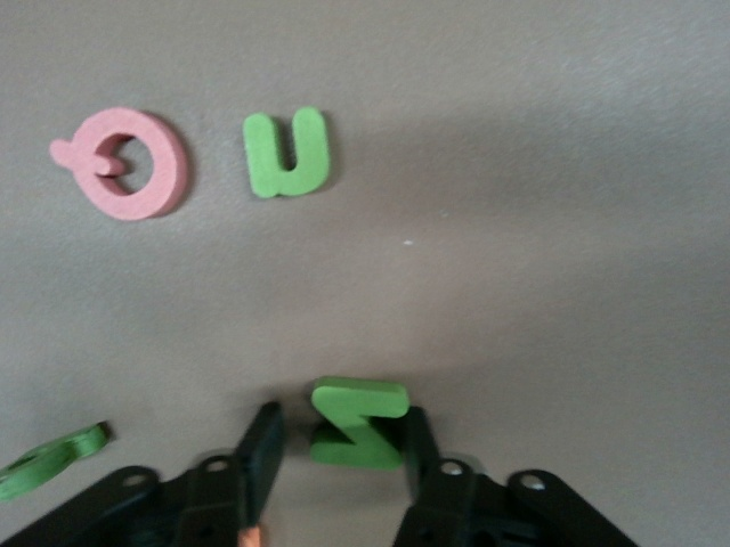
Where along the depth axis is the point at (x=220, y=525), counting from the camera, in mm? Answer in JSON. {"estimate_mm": 86}
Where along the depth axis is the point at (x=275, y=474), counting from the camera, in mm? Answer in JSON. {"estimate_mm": 155}
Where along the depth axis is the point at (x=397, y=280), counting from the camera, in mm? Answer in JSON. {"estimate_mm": 142}
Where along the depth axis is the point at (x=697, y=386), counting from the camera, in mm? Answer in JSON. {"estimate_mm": 146}
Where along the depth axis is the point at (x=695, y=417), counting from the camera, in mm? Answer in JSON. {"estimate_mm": 149}
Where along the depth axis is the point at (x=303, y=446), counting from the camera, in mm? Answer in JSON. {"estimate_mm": 158}
